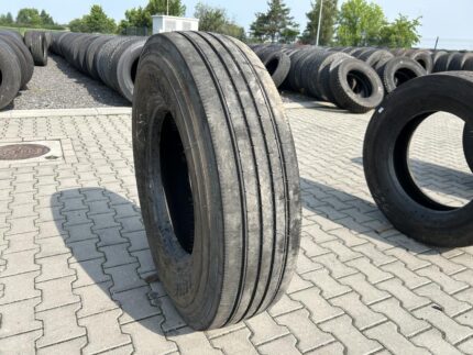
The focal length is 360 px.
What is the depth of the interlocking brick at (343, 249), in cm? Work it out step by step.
Opposite edges: (320, 244), (362, 256)
Physical size ≈ 24.3 cm
Apparent size = sqrt((362 - 320)^2 + (256 - 244)^2) = 44 px
Depth = focal length * physical size / apparent size = 360 * 24.3 / 44 = 198.8 cm
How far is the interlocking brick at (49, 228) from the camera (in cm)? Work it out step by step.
Opposite edges: (39, 229), (62, 229)
Physical size ≈ 13.0 cm
Apparent size = 62 - 39 = 23 px
Depth = focal length * physical size / apparent size = 360 * 13.0 / 23 = 203.5 cm
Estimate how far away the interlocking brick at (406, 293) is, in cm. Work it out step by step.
Opposite edges: (375, 284), (430, 303)
Physical size ≈ 26.7 cm
Apparent size = sqrt((430 - 375)^2 + (303 - 284)^2) = 58 px
Depth = focal length * physical size / apparent size = 360 * 26.7 / 58 = 165.7 cm
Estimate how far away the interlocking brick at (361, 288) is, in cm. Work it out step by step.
Opposite edges: (339, 279), (390, 296)
Physical size ≈ 25.3 cm
Apparent size = sqrt((390 - 339)^2 + (296 - 279)^2) = 54 px
Depth = focal length * physical size / apparent size = 360 * 25.3 / 54 = 168.7 cm
